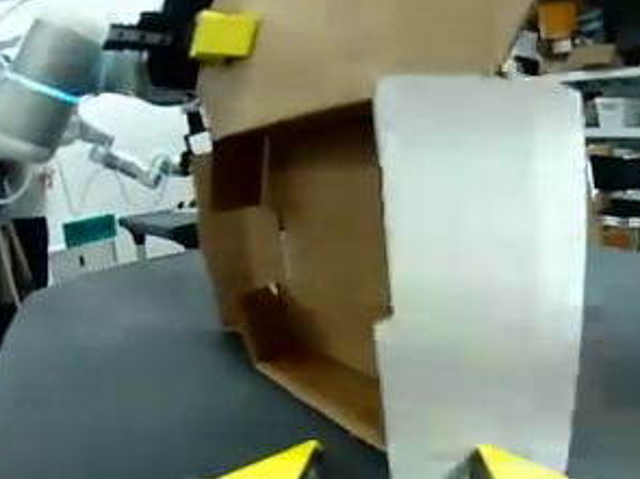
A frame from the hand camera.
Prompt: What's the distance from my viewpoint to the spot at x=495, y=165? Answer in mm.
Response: 100 millimetres

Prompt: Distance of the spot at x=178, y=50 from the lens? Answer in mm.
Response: 282 millimetres

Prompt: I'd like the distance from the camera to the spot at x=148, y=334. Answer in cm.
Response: 36.8 centimetres

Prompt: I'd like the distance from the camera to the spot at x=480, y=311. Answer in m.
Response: 0.102 metres

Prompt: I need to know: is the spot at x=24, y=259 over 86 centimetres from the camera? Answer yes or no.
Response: Yes

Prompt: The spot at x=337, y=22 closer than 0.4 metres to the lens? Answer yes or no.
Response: Yes

